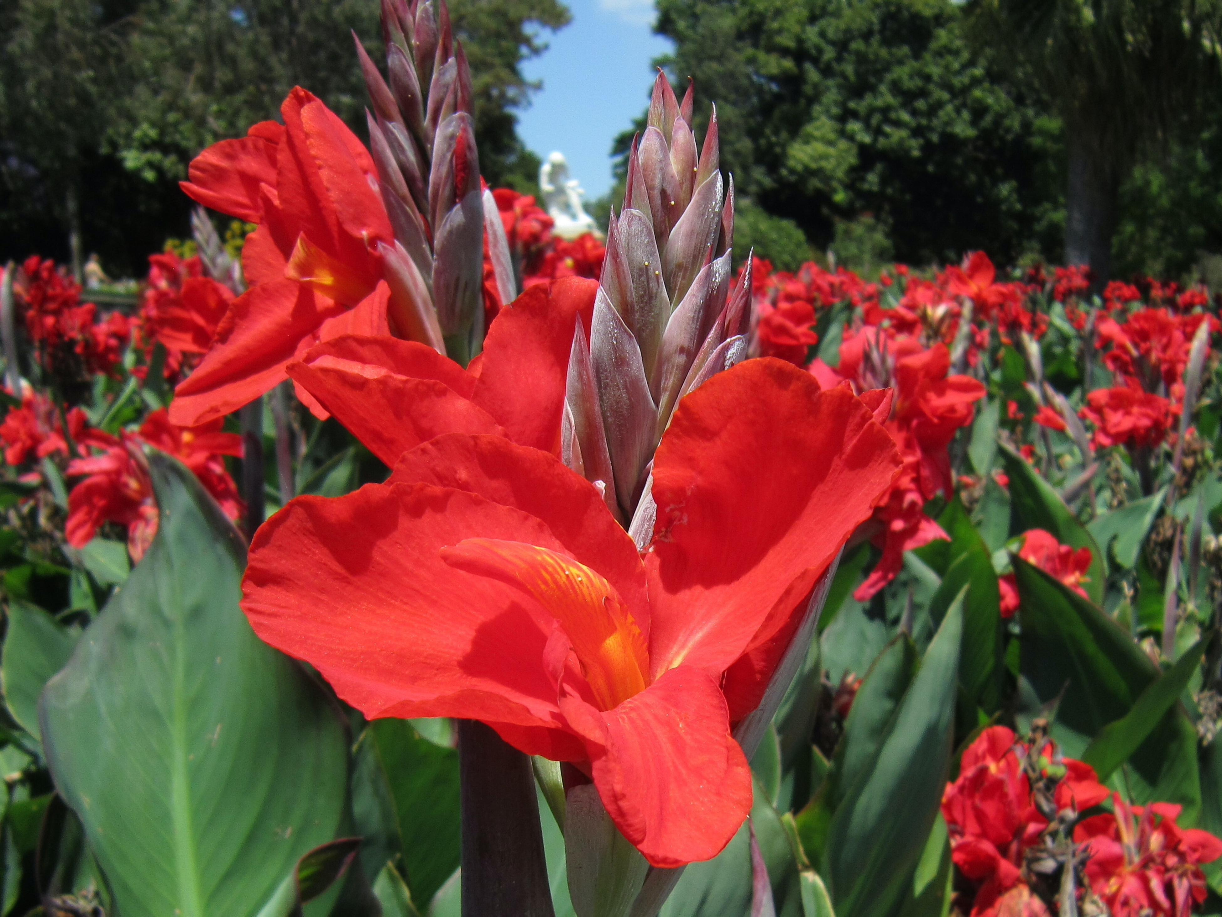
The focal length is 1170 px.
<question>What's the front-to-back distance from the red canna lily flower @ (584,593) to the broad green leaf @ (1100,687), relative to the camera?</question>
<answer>About 52.4 centimetres</answer>
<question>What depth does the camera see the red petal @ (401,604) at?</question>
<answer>About 22.9 centimetres</answer>
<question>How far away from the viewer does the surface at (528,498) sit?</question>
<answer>About 23.7 centimetres</answer>
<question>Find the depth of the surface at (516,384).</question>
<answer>About 26.5 centimetres</answer>
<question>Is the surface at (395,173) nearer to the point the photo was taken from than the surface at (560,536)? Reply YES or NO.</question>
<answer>NO</answer>
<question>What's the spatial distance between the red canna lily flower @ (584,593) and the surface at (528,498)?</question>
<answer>About 2.3 centimetres</answer>
